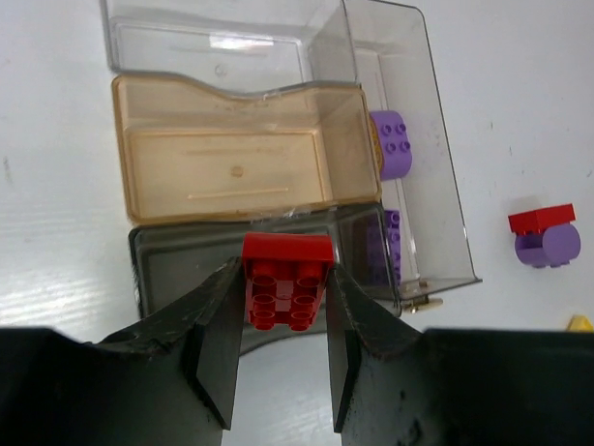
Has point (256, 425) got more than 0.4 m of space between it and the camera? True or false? False.
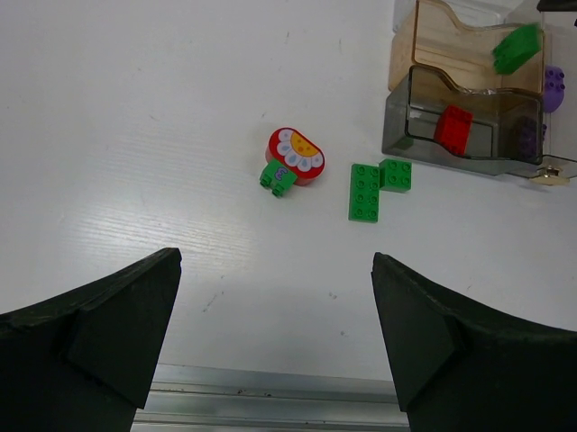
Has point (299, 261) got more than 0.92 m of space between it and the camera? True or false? False.
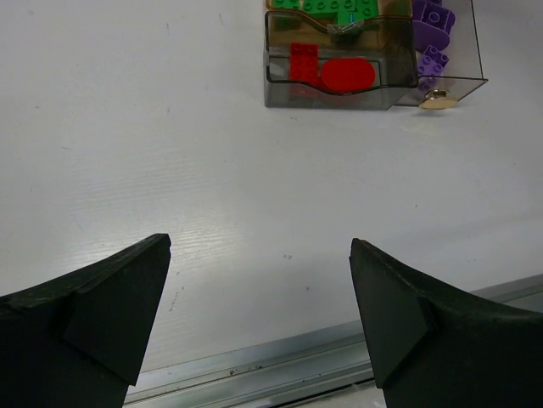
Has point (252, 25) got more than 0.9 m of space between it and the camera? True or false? False.
